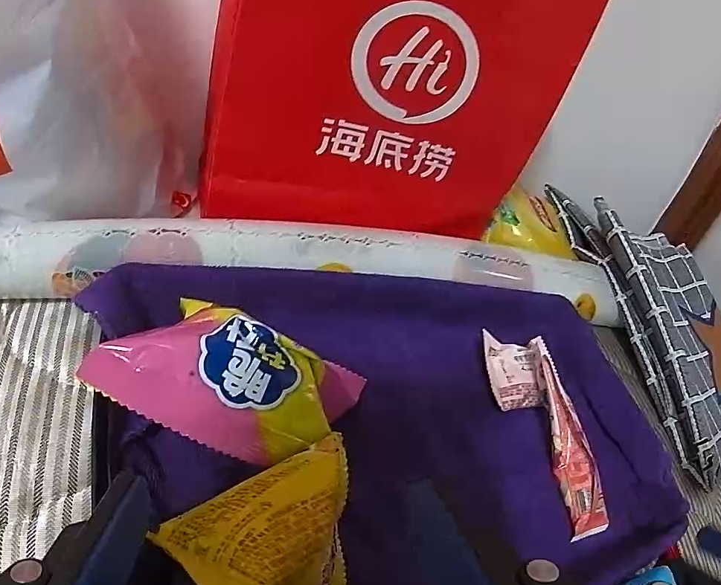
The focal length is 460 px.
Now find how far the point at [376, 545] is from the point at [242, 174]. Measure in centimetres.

It's about 23.3 cm.

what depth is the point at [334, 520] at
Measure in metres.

The depth is 0.138 m.

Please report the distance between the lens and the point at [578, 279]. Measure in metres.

Roughly 0.384 m.

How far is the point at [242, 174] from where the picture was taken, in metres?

It's about 0.286 m away.

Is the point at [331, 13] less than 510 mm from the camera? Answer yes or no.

yes

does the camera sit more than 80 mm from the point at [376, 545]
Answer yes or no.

yes

